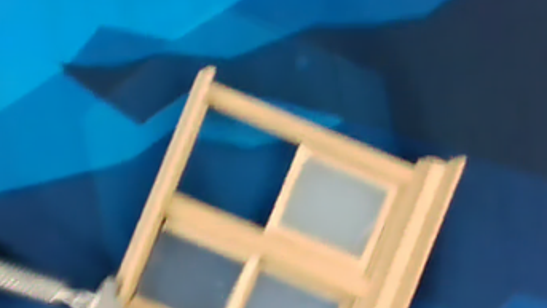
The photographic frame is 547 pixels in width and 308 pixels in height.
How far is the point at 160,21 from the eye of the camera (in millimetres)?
394

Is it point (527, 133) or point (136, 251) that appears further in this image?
point (527, 133)

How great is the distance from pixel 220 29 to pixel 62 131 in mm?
103

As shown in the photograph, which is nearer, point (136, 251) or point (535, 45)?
point (136, 251)

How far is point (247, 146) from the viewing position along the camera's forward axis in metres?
0.399

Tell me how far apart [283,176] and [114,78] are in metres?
0.108

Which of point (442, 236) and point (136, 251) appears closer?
point (136, 251)

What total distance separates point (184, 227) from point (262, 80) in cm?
9.1

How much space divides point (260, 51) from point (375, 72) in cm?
6.4

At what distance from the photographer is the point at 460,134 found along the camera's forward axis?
1.324ft

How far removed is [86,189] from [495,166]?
227mm

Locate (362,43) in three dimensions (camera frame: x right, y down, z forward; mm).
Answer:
(49, -61, 399)

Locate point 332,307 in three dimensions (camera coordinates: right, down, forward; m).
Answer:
(0.033, 0.085, 0.398)

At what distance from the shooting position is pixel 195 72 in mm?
396

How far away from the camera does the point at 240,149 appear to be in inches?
15.69

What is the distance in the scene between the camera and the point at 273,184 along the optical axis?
40.0 cm

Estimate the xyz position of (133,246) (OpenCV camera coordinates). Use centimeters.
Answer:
(-7.5, 4.9, 38.0)

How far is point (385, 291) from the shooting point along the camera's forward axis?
1.253 feet

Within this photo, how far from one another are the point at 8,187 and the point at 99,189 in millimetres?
49

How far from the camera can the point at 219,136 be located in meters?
0.398

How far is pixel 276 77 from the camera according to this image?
0.398 m
